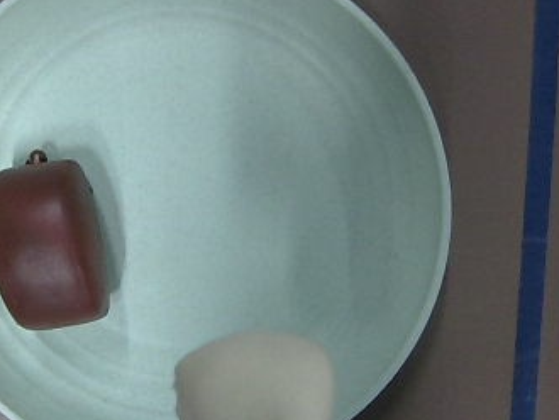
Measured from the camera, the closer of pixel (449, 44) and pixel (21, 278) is pixel (21, 278).
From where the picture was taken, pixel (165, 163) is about 30 cm away.
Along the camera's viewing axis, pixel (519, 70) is 31 cm out.
